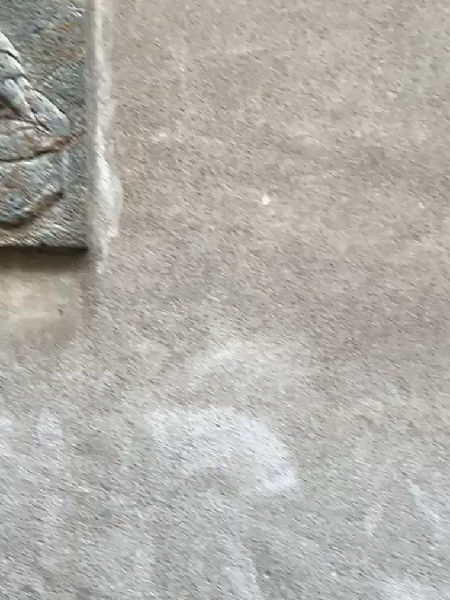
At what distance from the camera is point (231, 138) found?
2.09 meters

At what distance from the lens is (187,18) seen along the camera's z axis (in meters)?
2.11

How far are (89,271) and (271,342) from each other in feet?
1.37

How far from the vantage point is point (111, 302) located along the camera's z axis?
202 centimetres

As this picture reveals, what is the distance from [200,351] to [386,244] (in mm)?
467

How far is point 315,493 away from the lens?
199cm

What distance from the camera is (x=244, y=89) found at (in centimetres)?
210

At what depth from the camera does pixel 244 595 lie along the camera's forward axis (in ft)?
6.44

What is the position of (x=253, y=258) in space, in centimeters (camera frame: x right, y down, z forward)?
(6, -9, 205)

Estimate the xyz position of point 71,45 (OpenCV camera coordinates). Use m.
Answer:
(-0.33, -0.54, 2.08)

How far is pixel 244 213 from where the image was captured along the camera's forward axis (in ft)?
6.78

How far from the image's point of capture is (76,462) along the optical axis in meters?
1.98

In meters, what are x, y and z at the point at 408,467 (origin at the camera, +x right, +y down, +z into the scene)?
(0.40, 0.36, 2.00)

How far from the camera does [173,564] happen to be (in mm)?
1967
